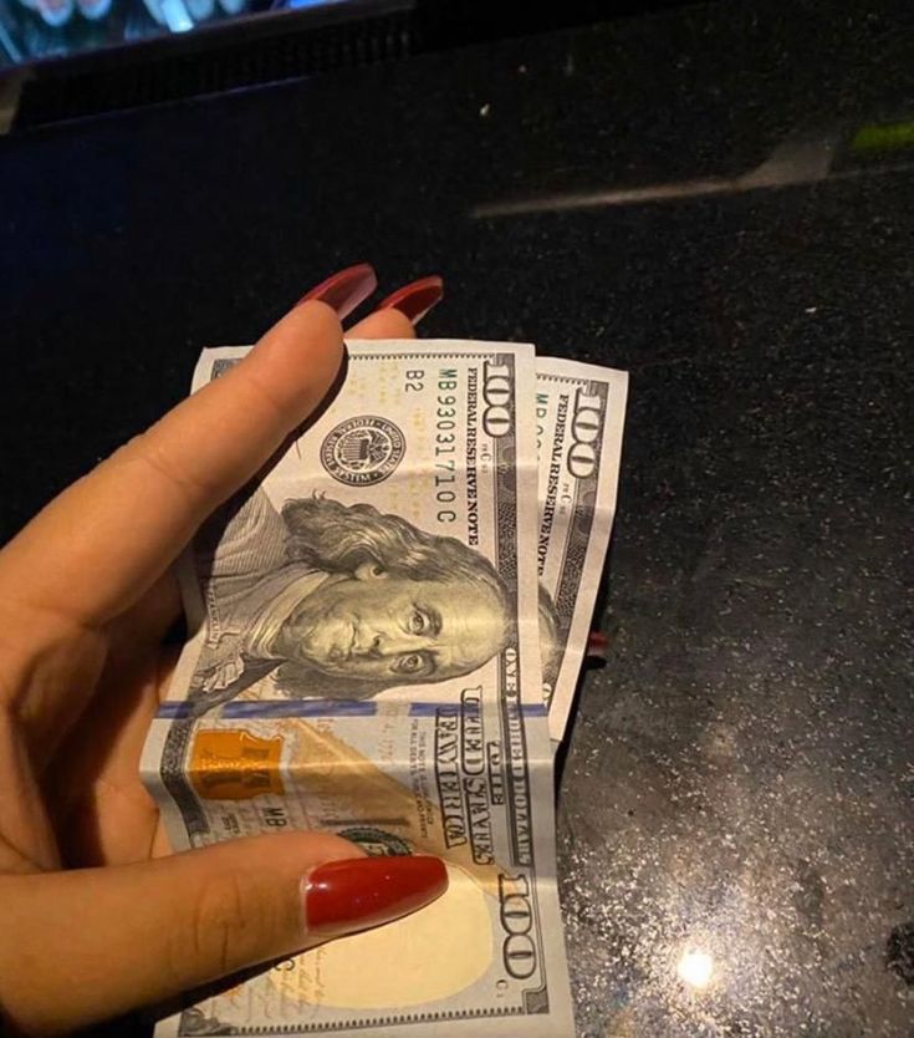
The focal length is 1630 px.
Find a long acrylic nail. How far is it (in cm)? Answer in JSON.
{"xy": [368, 893], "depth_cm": 26.4}
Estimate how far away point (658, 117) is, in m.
0.360
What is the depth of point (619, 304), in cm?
33.5
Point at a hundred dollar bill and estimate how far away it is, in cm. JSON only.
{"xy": [573, 510], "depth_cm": 30.7}
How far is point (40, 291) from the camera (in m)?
0.359
